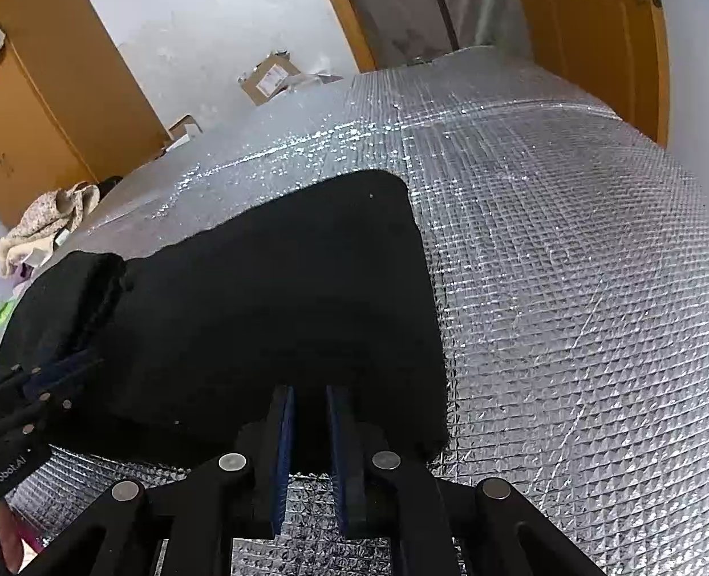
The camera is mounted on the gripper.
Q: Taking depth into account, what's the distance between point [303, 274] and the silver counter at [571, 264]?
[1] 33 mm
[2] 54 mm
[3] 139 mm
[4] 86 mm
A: 3
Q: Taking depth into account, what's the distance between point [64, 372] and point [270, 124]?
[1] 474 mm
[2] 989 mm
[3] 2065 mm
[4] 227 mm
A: 1
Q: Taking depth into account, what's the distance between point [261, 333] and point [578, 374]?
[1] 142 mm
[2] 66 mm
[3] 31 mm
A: 1
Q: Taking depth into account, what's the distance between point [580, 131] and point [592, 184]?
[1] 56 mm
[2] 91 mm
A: 2
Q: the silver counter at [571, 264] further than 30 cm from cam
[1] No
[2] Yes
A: 1
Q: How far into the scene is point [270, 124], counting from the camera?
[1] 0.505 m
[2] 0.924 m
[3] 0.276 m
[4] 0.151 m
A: 1
